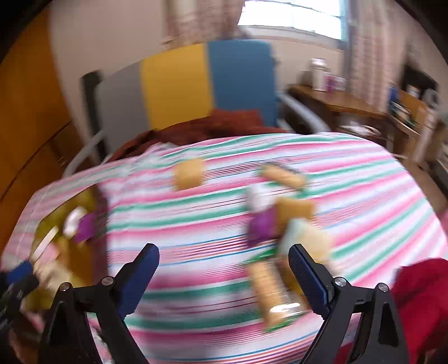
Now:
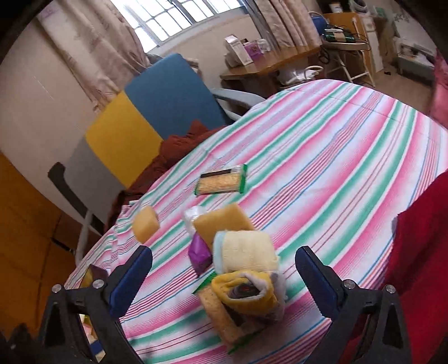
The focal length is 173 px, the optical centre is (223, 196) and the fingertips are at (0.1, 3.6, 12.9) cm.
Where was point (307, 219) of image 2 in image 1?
[348, 240]
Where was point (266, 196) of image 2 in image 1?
[322, 208]
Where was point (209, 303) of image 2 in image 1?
[260, 278]
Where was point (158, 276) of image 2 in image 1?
[192, 231]
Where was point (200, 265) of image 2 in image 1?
[259, 238]
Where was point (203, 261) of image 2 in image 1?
[265, 236]
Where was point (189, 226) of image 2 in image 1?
[252, 199]
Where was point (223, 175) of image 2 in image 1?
[288, 172]
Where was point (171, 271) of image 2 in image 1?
[212, 232]
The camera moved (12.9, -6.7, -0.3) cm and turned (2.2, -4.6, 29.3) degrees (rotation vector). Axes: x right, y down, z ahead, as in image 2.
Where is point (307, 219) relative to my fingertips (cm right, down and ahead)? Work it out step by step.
Match in image 1: (348, 240)
Lens distortion: too large to triangulate
Depth by eye ≈ 21.2 cm
Right of the camera ≈ 11.4 cm
Down from the camera ≈ 3.2 cm
From the fingertips = (right, down, depth) − fingertips = (11.4, 3.2, 21.2) − (0.1, 3.6, 12.9) = (11.3, -0.4, 8.3) cm
Would the fingertips close on that exact spot? no
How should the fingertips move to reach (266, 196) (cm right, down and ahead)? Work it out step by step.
Match in image 1: (322, 208)
Lens distortion: too large to triangulate
Depth by eye ≈ 27.1 cm
Right of the camera ≈ 6.9 cm
Down from the camera ≈ 0.1 cm
From the fingertips = (right, down, depth) − fingertips = (6.9, 0.1, 27.1) − (0.1, 3.6, 12.9) = (6.8, -3.5, 14.2) cm
Would the fingertips close on that exact spot? no
